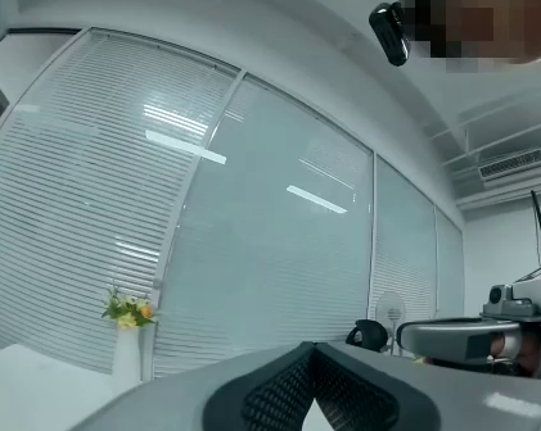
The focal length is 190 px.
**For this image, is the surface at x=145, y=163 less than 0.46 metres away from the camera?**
no

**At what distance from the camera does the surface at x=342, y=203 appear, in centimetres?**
113.5 centimetres

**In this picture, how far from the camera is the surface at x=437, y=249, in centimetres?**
153.6 centimetres

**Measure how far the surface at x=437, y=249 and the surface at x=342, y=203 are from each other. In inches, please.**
55.2 inches

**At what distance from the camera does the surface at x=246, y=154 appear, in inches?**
38.6 inches

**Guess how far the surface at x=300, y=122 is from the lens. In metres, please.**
1.198 metres

